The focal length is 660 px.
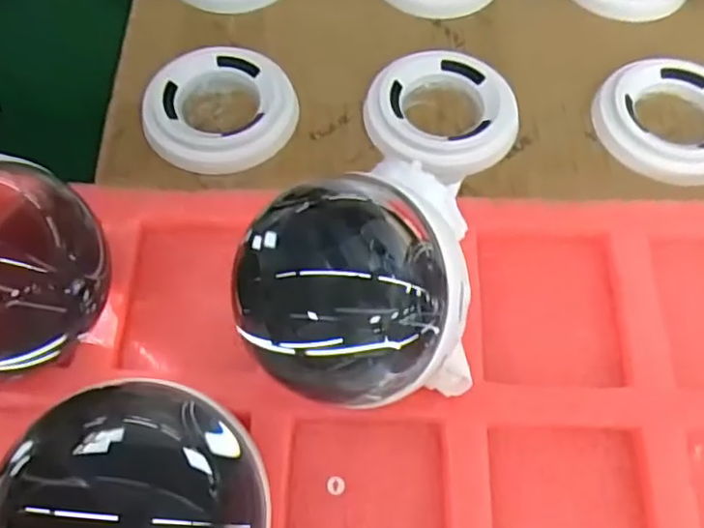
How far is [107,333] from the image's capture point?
0.25 metres

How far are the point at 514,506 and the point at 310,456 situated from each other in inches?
2.89

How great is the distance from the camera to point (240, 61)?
32.2cm

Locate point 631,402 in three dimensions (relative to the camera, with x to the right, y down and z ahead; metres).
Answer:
(0.101, 0.050, 0.238)

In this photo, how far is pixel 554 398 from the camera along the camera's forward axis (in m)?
0.24

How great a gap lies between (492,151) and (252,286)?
15.2 centimetres

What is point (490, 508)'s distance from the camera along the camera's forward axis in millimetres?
223

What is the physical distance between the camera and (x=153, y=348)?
255 millimetres

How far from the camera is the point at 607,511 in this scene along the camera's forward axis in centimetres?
23.1

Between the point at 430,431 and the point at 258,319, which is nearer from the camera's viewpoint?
the point at 258,319

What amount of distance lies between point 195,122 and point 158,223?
0.07 meters

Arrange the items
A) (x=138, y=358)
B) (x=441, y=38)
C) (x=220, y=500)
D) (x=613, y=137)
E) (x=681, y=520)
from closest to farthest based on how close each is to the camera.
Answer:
(x=220, y=500)
(x=681, y=520)
(x=138, y=358)
(x=613, y=137)
(x=441, y=38)

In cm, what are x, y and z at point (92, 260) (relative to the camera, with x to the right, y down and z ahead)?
(-9.1, -0.1, 23.1)

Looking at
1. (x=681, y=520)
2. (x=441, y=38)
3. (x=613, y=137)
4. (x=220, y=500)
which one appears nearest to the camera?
(x=220, y=500)

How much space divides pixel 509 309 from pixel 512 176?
75mm

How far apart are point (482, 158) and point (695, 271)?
10.1cm

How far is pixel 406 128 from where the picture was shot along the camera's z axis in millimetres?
300

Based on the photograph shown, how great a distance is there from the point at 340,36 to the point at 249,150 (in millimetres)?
89

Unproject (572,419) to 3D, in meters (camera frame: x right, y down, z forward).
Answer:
(0.079, 0.056, 0.236)

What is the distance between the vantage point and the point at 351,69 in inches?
13.08

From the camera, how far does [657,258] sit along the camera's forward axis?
0.26 m

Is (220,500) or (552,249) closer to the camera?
(220,500)

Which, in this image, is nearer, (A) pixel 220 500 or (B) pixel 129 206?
(A) pixel 220 500
